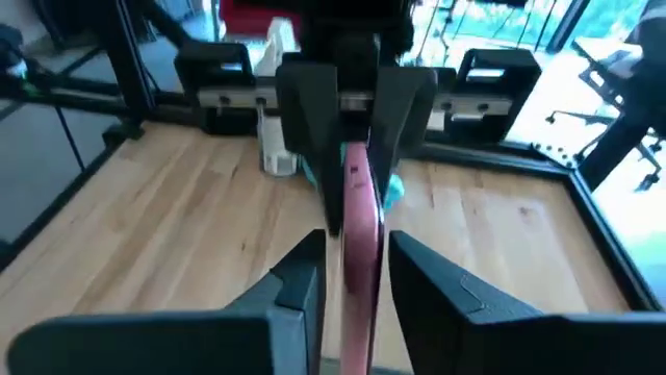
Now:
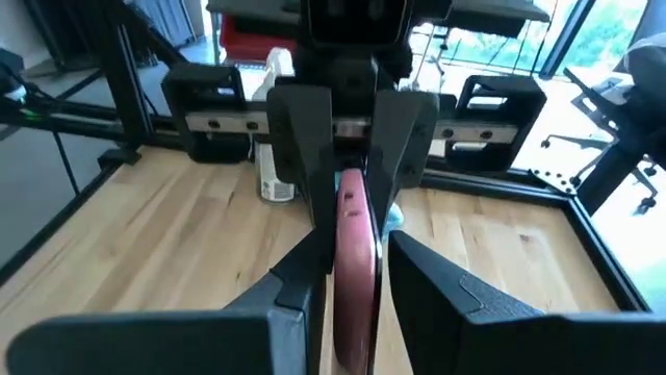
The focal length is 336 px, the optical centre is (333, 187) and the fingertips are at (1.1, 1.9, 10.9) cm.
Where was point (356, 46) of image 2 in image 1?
[357, 22]
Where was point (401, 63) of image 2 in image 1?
[402, 38]
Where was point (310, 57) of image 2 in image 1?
[315, 34]
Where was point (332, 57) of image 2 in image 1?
[337, 35]
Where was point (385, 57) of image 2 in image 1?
[388, 34]
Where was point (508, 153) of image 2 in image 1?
[504, 124]
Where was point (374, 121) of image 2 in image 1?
[376, 95]
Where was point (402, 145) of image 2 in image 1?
[402, 118]
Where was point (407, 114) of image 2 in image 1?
[407, 88]
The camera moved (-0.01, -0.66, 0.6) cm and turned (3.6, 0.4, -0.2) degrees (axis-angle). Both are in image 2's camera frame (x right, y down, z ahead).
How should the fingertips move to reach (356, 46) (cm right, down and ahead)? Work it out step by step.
Same point in image 1: (357, 22)
Lens distortion: small
Without the rotation = (357, 22) rotated by (-3.6, -0.4, 0.2) degrees = (355, 48)
Parallax in y = 48 - 46 = 2 px, too small to triangulate
Depth by eye ≈ 17.6 cm
Right of the camera = (x - centre x) × depth / focal length = (356 - 333) × 17.6 / 336 = 1.2 cm
Down from the camera = (y - centre y) × depth / focal length = (46 - 187) × 17.6 / 336 = -7.4 cm
From the fingertips = (right, down, depth) - fingertips = (1.2, -7.4, 17.6) - (1.1, 1.9, 10.9) = (0.1, -9.3, 6.7) cm
Between the fingers? no
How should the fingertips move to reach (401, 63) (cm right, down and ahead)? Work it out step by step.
Same point in image 1: (402, 38)
Lens distortion: small
Without the rotation = (402, 38) rotated by (-3.6, -0.4, 0.2) degrees = (398, 63)
Parallax in x = 398 - 401 = -3 px, too small to triangulate
Depth by eye ≈ 17.7 cm
Right of the camera = (x - centre x) × depth / focal length = (401 - 333) × 17.7 / 336 = 3.6 cm
Down from the camera = (y - centre y) × depth / focal length = (63 - 187) × 17.7 / 336 = -6.5 cm
From the fingertips = (right, down, depth) - fingertips = (3.6, -6.5, 17.7) - (1.1, 1.9, 10.9) = (2.5, -8.4, 6.8) cm
Between the fingers? no
